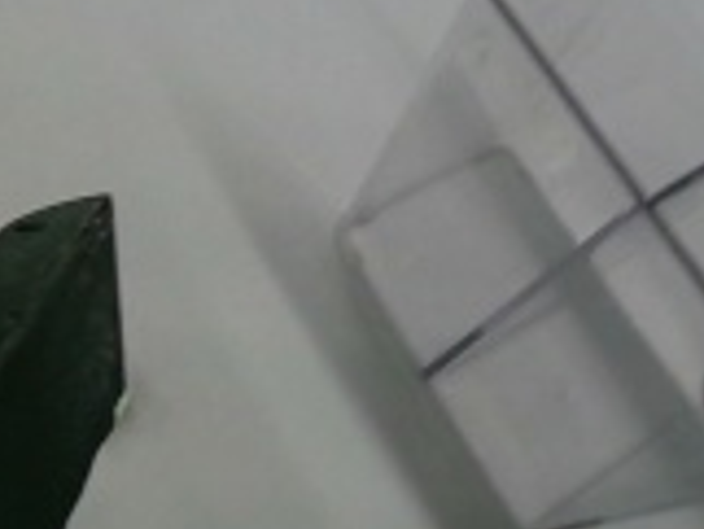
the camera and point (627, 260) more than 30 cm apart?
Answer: No
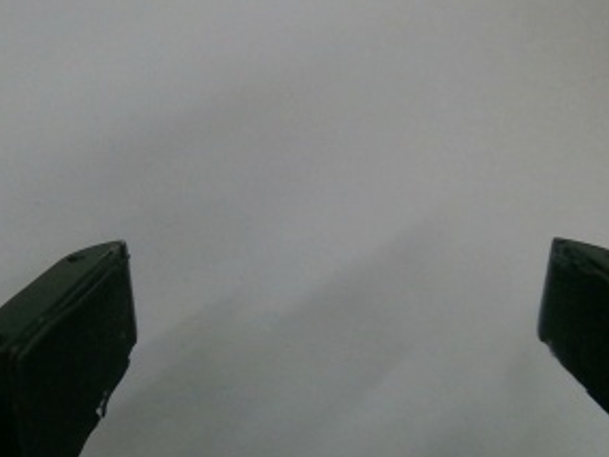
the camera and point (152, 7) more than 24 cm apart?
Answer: No
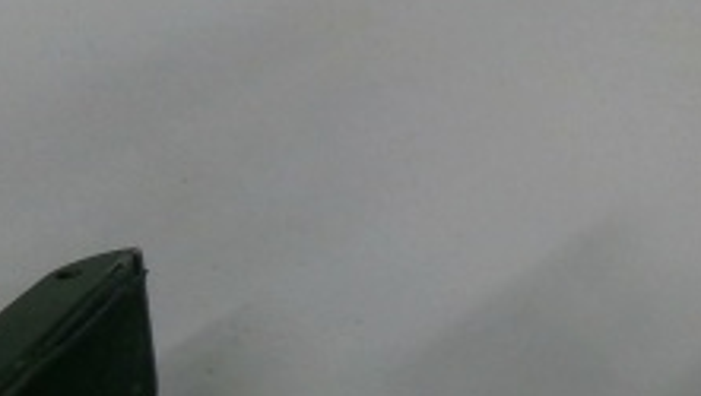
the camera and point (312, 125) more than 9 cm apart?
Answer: Yes
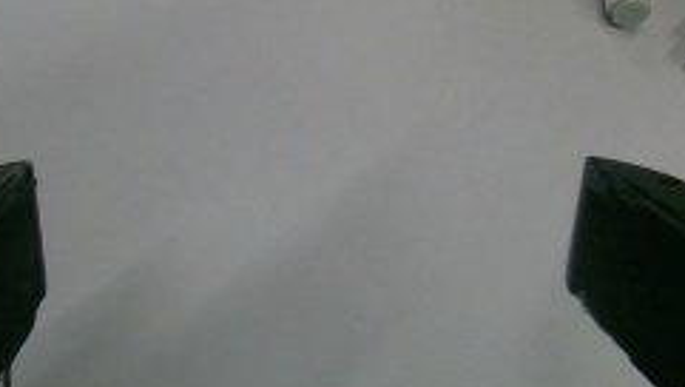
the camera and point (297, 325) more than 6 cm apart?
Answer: Yes
